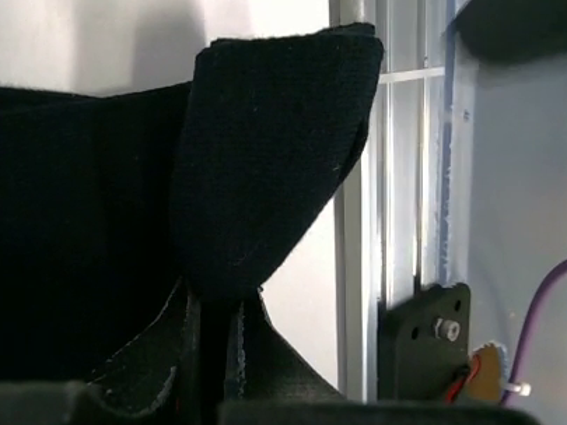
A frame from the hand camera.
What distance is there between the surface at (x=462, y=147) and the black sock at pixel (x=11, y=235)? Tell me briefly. Around 218mm, point to point.
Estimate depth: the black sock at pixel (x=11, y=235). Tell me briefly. 126mm.
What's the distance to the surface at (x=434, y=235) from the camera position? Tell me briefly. The surface at (x=434, y=235) sits about 274mm away.
